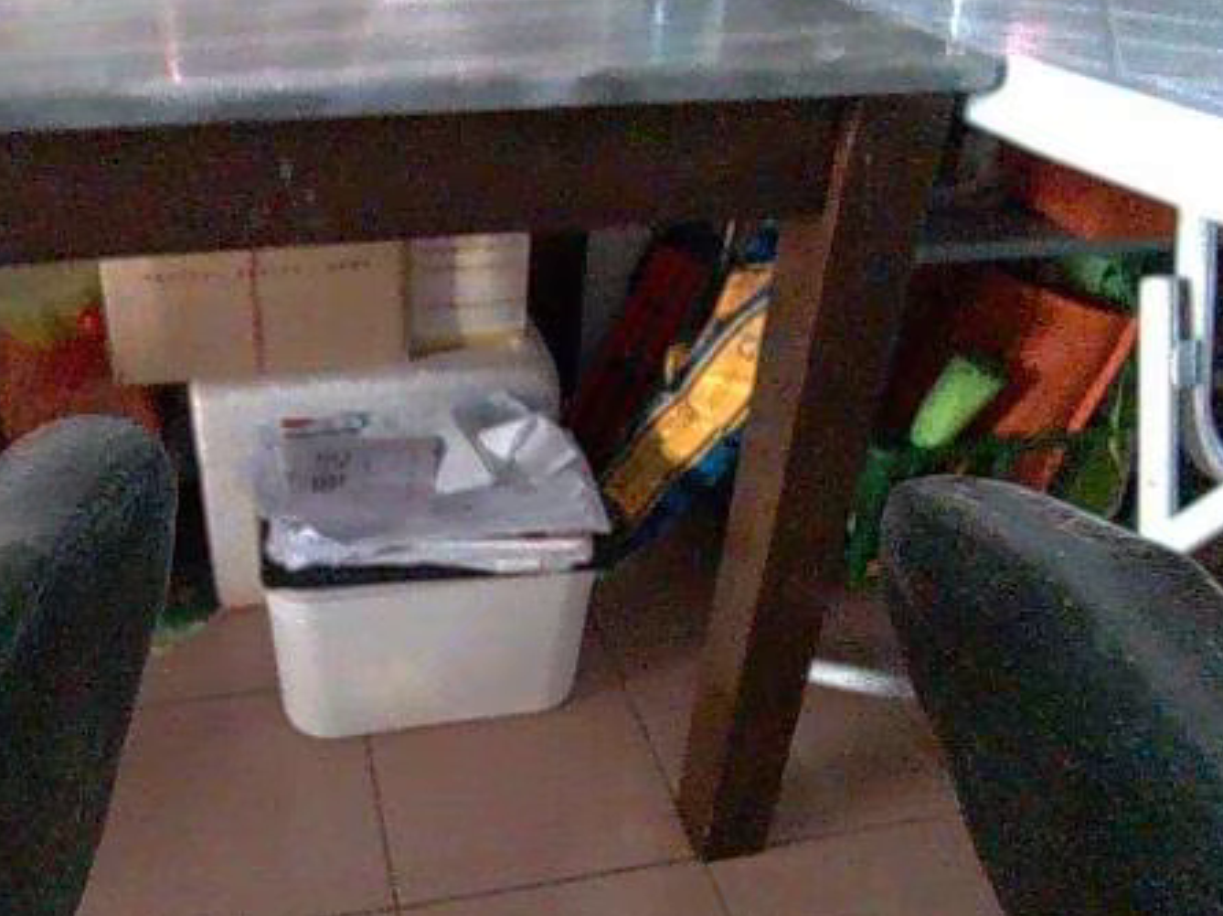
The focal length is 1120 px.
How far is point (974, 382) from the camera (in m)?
1.023
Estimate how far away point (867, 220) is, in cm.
63.3
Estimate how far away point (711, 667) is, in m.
0.873
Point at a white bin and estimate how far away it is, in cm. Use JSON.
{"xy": [409, 654], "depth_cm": 98.6}
